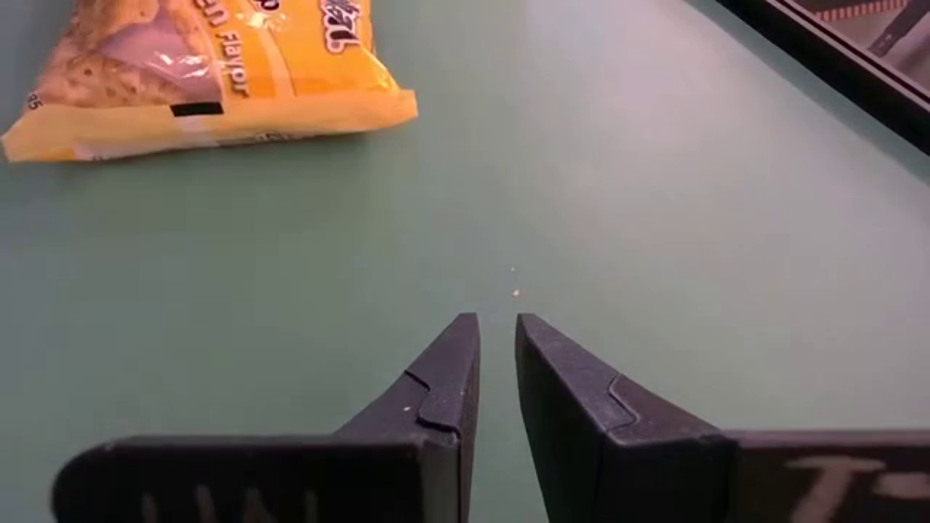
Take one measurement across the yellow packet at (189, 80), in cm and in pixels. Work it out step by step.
Real size ≈ 10.7 cm
Endpoints: (39, 80), (394, 80)
Apparent size = 394 - 39 = 355 px
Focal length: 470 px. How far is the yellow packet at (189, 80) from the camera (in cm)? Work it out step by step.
Depth = focal length * real size / apparent size = 470 * 10.7 / 355 = 14.2 cm
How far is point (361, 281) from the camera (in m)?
0.15
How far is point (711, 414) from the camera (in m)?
0.14
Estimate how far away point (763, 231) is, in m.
0.18
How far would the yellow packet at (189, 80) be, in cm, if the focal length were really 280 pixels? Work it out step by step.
Depth = focal length * real size / apparent size = 280 * 10.7 / 355 = 8.4 cm
